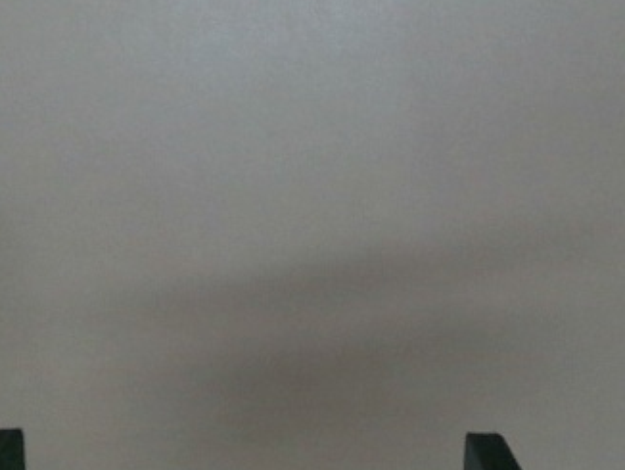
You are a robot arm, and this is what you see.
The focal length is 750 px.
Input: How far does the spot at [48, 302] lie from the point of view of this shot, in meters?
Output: Approximately 0.569 m.
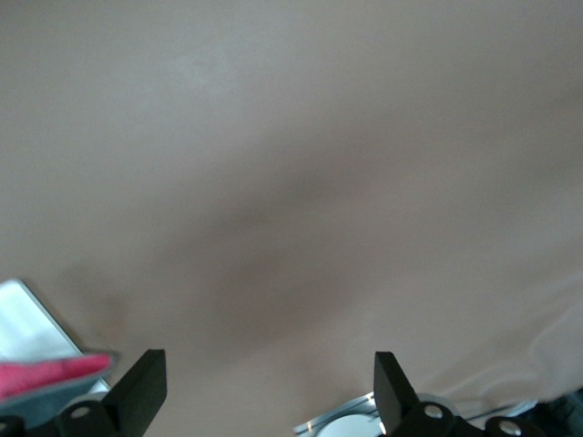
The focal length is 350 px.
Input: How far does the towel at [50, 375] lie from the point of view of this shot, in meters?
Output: Approximately 0.484 m.
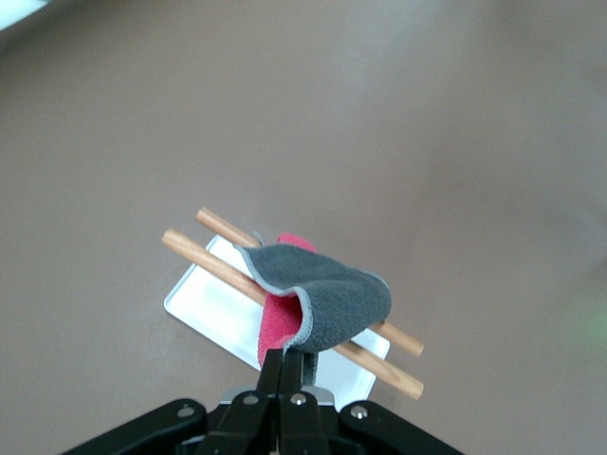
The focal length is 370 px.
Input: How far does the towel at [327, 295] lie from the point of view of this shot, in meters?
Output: Approximately 0.178 m.
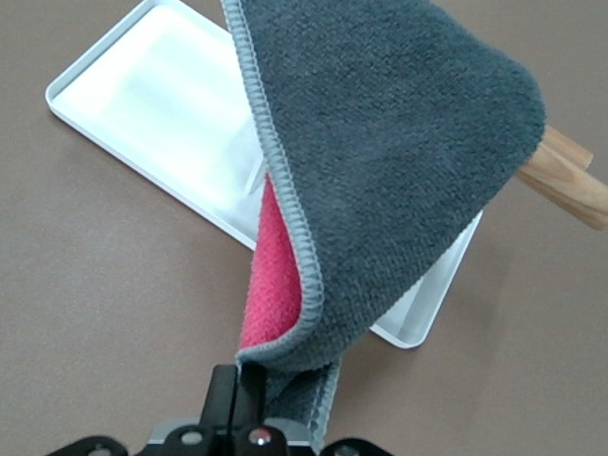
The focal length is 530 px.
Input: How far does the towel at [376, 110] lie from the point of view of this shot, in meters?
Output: Approximately 0.148 m.
